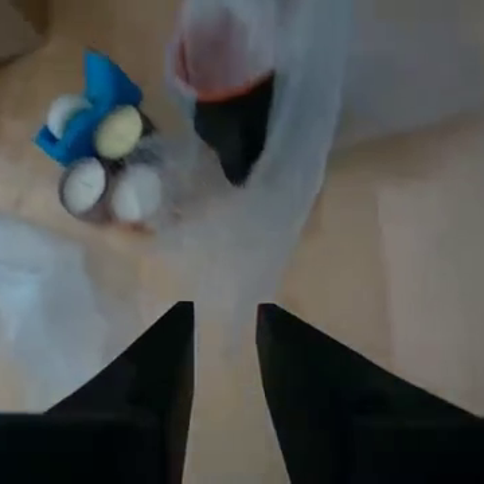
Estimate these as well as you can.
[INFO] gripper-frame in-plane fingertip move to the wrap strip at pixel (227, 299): right by 3 cm, down by 12 cm
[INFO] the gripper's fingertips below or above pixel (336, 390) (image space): above
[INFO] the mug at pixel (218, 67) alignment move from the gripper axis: right by 2 cm, up by 7 cm
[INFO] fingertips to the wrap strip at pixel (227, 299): 27 cm
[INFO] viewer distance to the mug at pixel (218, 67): 33 cm
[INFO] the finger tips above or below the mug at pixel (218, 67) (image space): below
